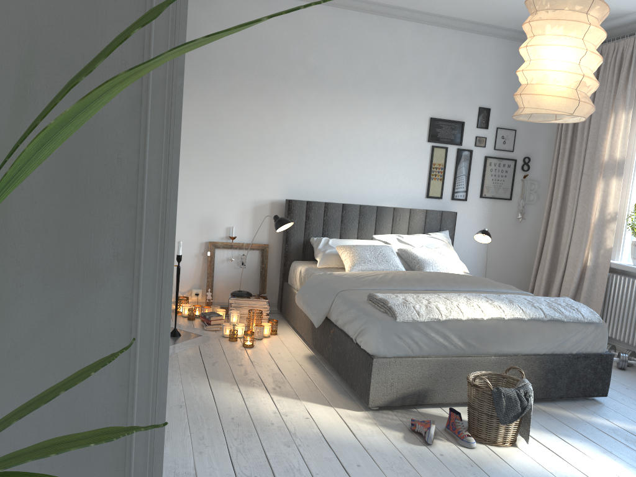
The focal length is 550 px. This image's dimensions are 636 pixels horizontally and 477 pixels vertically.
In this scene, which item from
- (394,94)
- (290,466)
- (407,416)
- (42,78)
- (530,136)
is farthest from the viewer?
(530,136)

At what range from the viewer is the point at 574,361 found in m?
3.37

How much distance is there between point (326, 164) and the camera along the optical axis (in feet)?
16.4

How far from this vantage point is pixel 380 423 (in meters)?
2.90

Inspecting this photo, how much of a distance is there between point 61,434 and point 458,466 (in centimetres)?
196

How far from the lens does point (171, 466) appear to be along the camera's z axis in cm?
230

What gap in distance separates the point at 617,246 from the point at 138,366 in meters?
4.88

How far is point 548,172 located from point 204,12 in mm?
3713

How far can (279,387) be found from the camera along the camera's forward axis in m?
3.27

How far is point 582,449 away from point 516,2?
351cm

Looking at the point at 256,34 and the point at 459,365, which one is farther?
the point at 256,34

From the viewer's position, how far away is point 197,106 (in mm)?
4606

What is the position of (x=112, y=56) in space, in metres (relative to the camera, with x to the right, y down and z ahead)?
(-0.37, -0.34, 0.98)

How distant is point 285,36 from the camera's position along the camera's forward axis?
4.74 meters

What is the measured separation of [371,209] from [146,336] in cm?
407

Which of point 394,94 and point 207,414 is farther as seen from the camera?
point 394,94

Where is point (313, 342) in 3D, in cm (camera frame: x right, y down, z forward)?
(-3, 68, 397)

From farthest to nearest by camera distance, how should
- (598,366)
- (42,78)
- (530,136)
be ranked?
(530,136), (598,366), (42,78)

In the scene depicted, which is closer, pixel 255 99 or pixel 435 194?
pixel 255 99

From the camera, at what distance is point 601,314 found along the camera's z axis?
16.0 ft

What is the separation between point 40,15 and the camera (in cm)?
94

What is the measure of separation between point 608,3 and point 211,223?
368cm

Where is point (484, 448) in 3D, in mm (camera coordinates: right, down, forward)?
(825, 987, 2724)
